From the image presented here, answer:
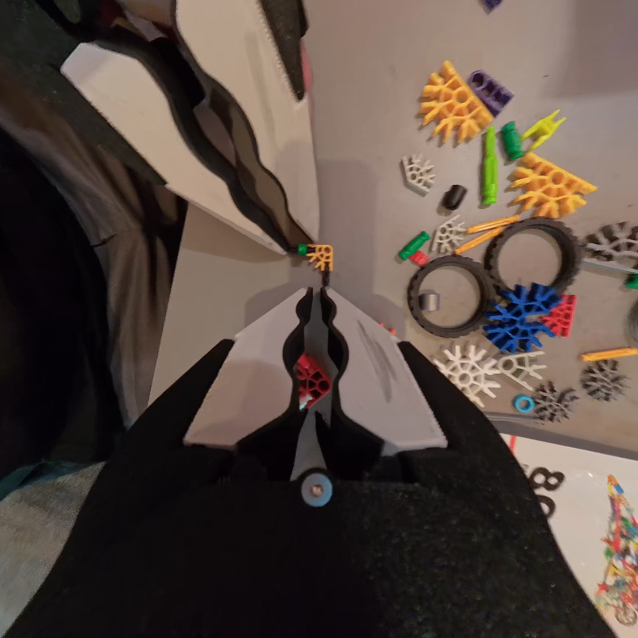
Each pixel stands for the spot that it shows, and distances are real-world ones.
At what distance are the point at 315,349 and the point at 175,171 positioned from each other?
11.0cm

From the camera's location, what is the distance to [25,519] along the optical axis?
1.07m

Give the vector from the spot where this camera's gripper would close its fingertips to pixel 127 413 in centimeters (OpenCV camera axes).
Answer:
(-19.9, 11.3, 12.5)

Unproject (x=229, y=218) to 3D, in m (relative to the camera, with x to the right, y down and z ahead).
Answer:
(-0.041, -0.046, 0.124)

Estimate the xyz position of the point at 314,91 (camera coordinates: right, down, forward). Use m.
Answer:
(-0.002, -0.124, 0.146)

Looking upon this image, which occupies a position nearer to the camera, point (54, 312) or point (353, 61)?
point (353, 61)

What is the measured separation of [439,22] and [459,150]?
63 millimetres

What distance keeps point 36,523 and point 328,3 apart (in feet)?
5.78

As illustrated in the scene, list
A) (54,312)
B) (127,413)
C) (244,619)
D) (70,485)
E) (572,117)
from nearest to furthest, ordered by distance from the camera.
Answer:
(244,619)
(572,117)
(54,312)
(127,413)
(70,485)

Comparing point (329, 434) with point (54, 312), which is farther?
point (54, 312)

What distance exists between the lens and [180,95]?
0.320 feet

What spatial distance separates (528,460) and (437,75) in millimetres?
209

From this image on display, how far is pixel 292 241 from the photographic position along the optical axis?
156 millimetres

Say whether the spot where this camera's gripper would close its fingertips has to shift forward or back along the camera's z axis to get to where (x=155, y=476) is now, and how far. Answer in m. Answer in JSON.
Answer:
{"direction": "back", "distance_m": 0.096}

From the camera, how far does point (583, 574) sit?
151 mm

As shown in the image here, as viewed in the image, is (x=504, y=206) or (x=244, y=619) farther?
(x=504, y=206)

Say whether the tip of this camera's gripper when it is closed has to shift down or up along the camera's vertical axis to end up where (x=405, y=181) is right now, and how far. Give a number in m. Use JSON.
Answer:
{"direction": "up", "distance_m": 0.060}

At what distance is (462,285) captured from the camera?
0.489 ft

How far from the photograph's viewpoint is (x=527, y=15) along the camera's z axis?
13.2 centimetres

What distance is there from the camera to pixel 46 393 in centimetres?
20.5

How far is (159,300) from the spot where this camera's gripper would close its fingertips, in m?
0.21

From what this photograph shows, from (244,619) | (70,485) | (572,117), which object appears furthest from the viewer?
(70,485)

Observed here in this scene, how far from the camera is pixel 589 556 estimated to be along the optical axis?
0.15 m

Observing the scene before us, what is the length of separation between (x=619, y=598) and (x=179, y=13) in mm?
329

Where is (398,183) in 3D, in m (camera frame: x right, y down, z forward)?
(0.044, -0.075, 0.147)

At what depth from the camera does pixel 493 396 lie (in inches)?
5.82

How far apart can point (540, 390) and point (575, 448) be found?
0.106ft
